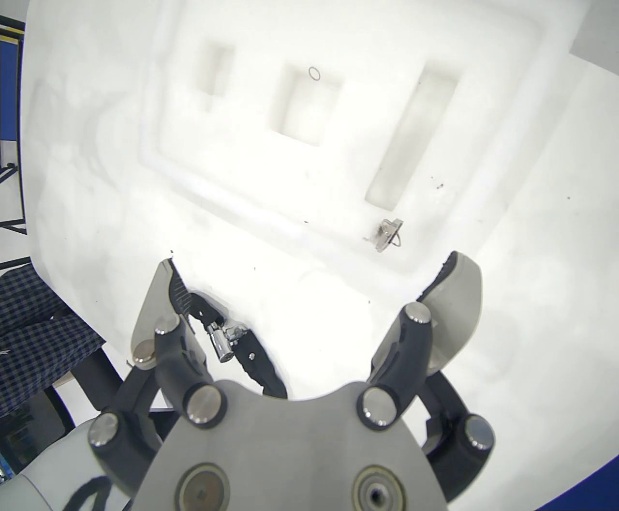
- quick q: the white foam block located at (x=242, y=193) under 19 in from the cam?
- Yes.
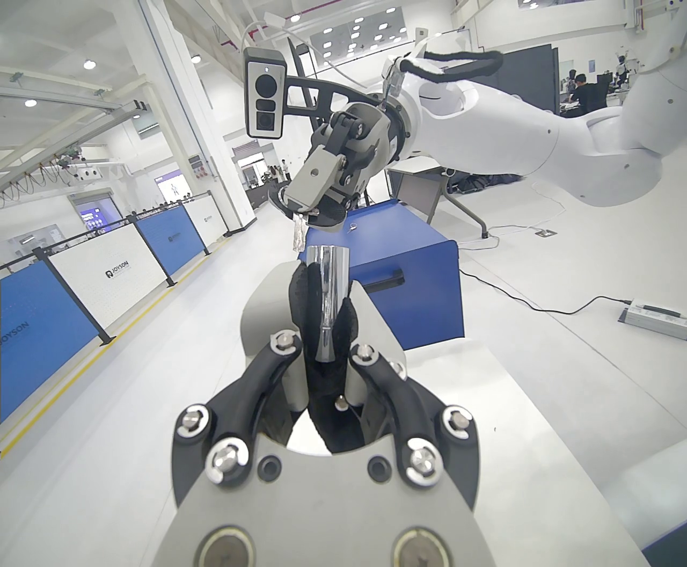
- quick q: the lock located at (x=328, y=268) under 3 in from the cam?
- No.
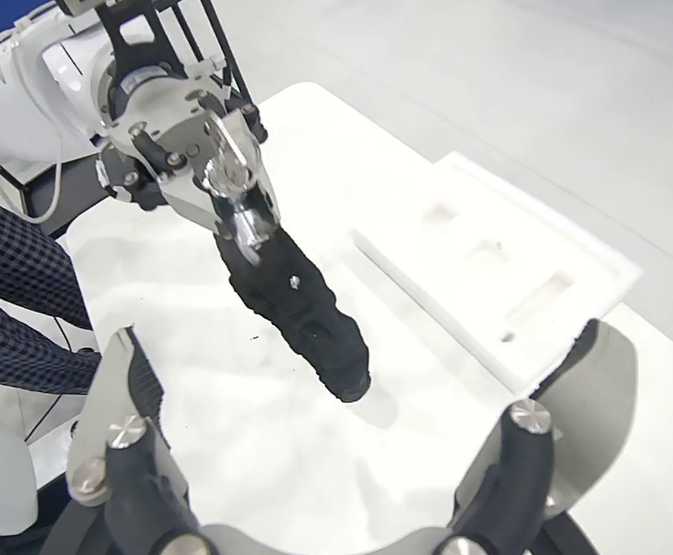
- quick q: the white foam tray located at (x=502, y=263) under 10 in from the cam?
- No.
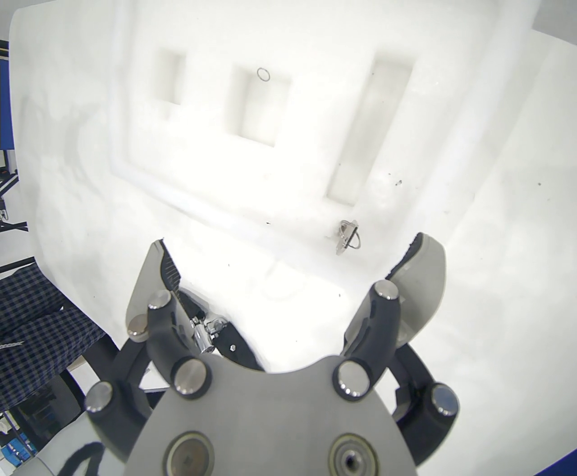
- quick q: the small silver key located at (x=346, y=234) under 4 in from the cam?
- No.
